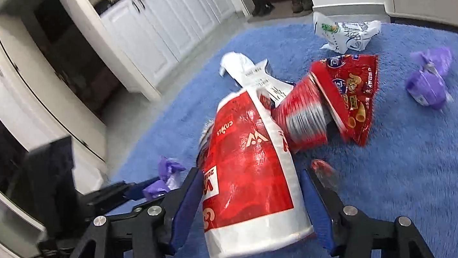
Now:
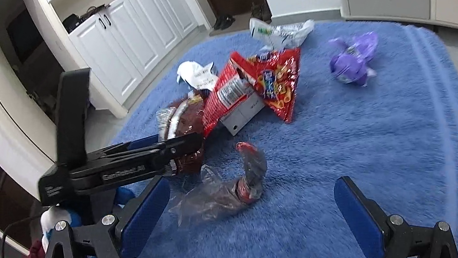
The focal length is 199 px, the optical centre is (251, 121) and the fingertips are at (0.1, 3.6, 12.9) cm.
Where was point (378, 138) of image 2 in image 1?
[449, 177]
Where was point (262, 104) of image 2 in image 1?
[329, 119]
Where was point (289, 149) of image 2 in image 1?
[360, 179]
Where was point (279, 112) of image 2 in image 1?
[351, 131]
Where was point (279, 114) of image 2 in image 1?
[351, 135]
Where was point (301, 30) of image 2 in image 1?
[367, 31]
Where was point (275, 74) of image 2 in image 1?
[346, 84]
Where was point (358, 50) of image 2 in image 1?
[434, 67]
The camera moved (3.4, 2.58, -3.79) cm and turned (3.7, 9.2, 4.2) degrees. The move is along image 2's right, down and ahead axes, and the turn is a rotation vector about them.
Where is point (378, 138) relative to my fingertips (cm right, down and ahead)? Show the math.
Match in image 1: (449, 177)
Lens distortion: too large to triangulate
Depth ≈ 15.7 cm
Right of the camera ≈ 11.8 cm
Down from the camera ≈ 1.7 cm
From the fingertips = (right, down, depth) − fingertips = (11.8, 1.7, 15.7) − (0.1, 3.6, 12.9) = (11.7, -1.9, 2.8) cm
Between the fingers? no
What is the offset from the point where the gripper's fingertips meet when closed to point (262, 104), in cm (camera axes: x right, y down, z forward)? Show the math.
Match in image 1: (329, 119)
Lens distortion: too large to triangulate
Depth ≈ 23.3 cm
Right of the camera = (x − centre x) × depth ÷ focal length = (262 − 251) × 23.3 ÷ 199 = 1.3 cm
Down from the camera = (y − centre y) × depth ÷ focal length = (104 − 121) × 23.3 ÷ 199 = -2.0 cm
From the fingertips = (right, down, depth) − fingertips = (1.3, -2.0, 23.3) − (0.1, 3.6, 12.9) = (1.2, -5.6, 10.4) cm
Between the fingers? no
